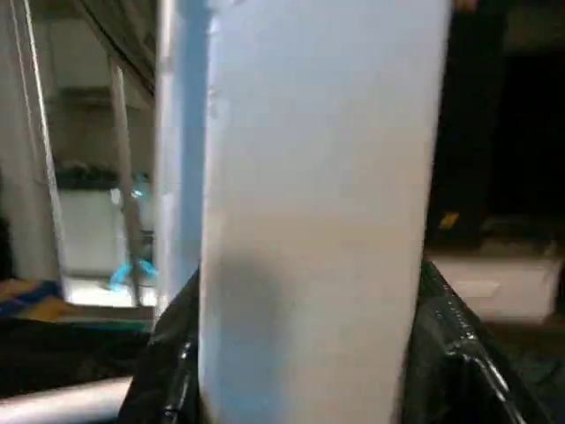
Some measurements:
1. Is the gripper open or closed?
It looks open, around the pale object
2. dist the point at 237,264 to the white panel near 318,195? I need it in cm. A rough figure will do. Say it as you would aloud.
Two centimetres.
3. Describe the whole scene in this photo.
A large, pale, blurry object fills the middle of the view, with shiny black parts on both sides of its lower end. Behind it on the left are what look like glass panels or doors with a lit area beyond. The right side is mostly dark, with a pale, box-like shape lower down.
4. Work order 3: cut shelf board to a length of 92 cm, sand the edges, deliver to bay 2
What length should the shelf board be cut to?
92 cm
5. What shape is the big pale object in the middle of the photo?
It looks like a tall, upright rectangle.
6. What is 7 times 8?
56
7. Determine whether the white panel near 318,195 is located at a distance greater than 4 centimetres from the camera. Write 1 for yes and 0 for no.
1
